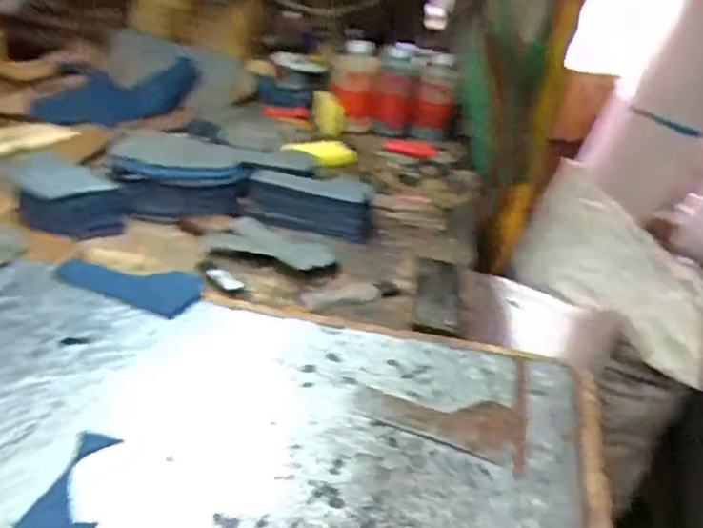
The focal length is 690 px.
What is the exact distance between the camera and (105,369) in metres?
0.588

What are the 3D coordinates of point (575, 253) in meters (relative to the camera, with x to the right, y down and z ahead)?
(0.418, -0.020, 1.277)

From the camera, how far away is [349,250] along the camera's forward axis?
840mm

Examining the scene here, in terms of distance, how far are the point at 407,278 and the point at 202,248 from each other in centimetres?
24.3

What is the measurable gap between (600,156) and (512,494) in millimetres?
1832

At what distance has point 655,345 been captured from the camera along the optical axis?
115.5 cm

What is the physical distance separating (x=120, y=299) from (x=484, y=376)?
354mm

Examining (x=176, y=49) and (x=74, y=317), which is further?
(x=176, y=49)

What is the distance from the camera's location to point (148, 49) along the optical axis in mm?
1240

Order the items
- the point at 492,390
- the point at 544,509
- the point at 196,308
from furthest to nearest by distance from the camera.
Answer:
the point at 196,308, the point at 492,390, the point at 544,509

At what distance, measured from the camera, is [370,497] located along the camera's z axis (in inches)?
19.66

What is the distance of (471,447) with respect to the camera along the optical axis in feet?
1.792

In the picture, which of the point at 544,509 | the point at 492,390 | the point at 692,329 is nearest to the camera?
the point at 544,509

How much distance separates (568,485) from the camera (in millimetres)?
519

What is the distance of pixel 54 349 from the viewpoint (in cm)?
60.7

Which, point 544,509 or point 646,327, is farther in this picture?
point 646,327

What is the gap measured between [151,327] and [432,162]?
0.670 m

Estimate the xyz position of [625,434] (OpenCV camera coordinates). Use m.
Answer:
(0.537, 0.333, 1.344)

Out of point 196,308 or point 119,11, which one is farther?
point 119,11

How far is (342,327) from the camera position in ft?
2.174

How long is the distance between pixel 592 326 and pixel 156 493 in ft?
2.491

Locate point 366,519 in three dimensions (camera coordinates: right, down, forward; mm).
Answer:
(10, 180, 484)

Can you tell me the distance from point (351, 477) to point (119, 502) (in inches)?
6.48
